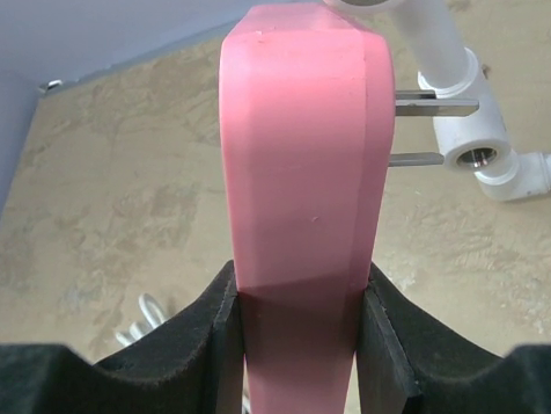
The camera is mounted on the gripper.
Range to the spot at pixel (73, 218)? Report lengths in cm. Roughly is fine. 70 centimetres
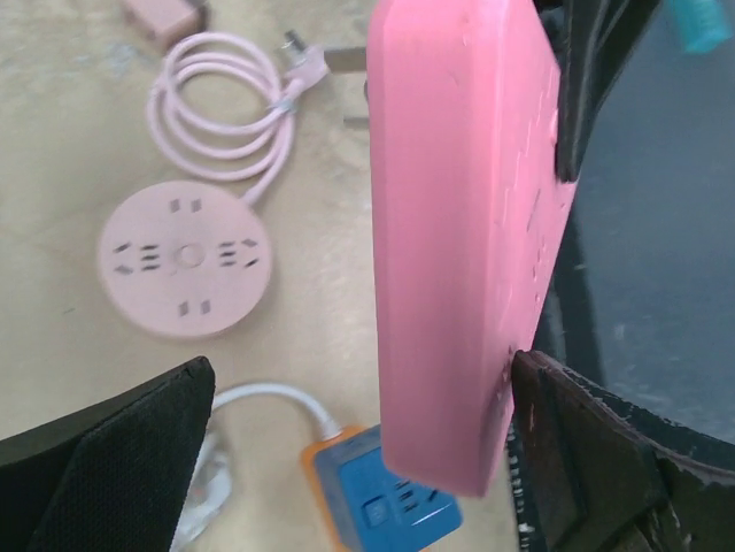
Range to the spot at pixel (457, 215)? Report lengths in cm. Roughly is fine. 11 centimetres
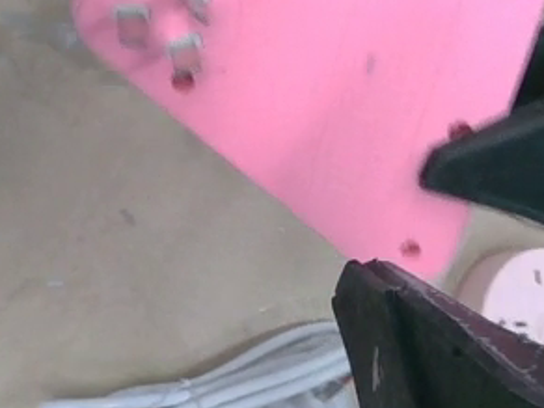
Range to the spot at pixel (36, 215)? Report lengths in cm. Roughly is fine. 42 centimetres
